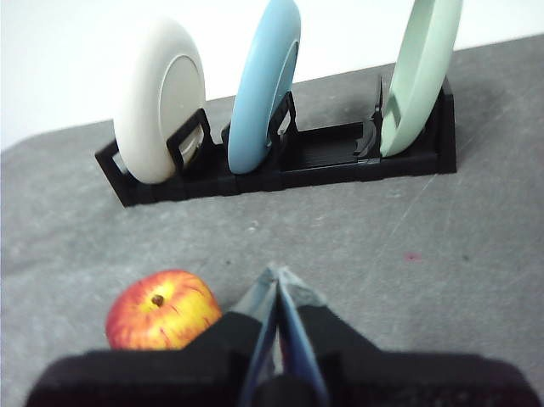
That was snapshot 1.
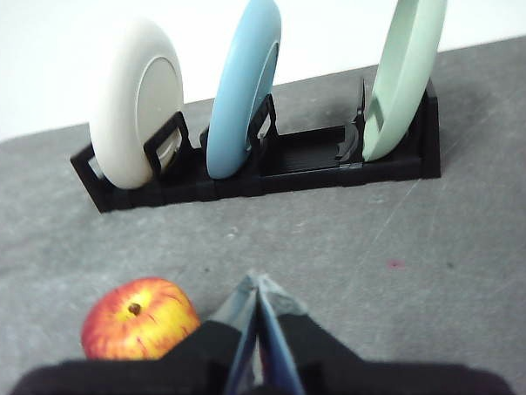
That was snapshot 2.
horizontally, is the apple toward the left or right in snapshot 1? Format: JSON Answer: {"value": "left"}
